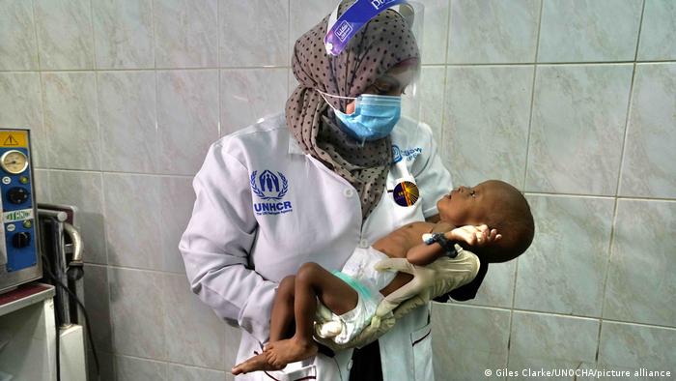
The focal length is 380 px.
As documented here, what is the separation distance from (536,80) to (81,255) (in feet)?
5.99

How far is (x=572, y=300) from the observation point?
142 cm

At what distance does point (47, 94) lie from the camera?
1758mm

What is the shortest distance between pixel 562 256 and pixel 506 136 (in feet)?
1.63

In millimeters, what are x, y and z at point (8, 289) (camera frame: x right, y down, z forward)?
(-1094, 328, 1250)

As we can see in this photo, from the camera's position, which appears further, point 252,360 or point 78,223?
point 78,223

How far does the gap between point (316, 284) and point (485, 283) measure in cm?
93

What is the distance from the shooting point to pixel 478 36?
1.35 metres

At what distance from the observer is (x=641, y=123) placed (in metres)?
1.28

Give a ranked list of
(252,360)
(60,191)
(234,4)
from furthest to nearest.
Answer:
(60,191) → (234,4) → (252,360)

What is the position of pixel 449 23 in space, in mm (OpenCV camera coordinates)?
(405, -605, 1369)

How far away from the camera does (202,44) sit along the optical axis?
5.14ft

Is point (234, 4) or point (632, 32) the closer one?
point (632, 32)

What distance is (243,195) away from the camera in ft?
3.11

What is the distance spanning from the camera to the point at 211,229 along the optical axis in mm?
927

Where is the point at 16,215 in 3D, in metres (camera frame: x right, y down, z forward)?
(-1.07, 0.08, 1.26)

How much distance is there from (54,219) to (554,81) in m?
1.91

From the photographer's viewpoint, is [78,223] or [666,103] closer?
[666,103]

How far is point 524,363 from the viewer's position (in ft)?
4.91

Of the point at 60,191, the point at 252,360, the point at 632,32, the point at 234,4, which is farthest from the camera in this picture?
the point at 60,191

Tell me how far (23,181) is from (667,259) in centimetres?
224

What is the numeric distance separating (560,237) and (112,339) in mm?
2089

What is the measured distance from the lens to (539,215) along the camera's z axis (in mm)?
1406
